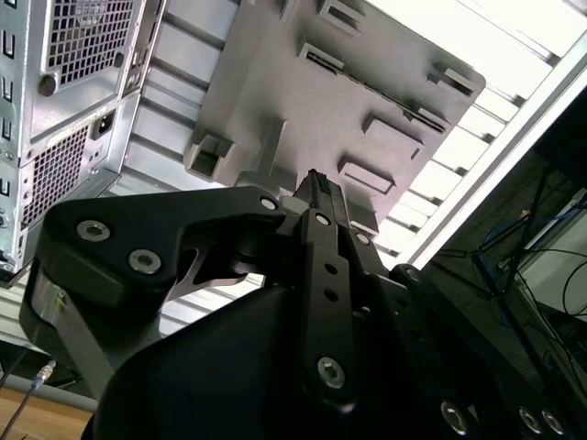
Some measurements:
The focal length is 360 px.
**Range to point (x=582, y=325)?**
60.1 in

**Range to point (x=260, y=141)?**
13.9 in

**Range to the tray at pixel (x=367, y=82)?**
12.6 in

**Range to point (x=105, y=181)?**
14.1 in

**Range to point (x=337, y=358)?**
2.7 in

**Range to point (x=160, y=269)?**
2.9 in

